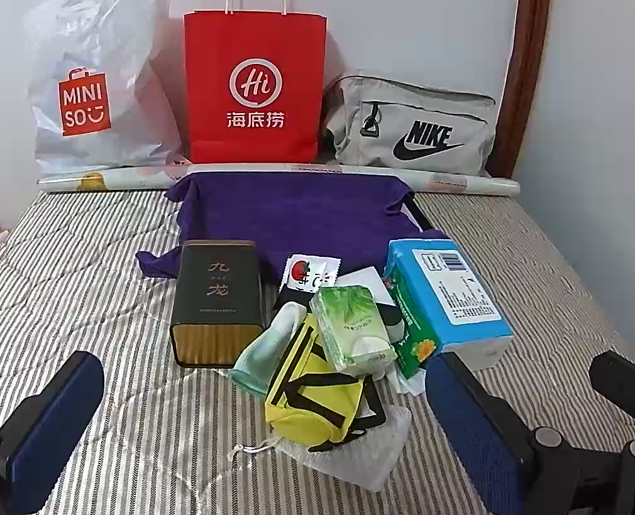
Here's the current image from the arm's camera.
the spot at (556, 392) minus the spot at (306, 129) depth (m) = -0.283
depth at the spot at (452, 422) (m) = 0.093
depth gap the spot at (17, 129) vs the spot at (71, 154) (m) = 0.084
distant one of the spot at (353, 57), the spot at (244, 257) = spot at (353, 57)
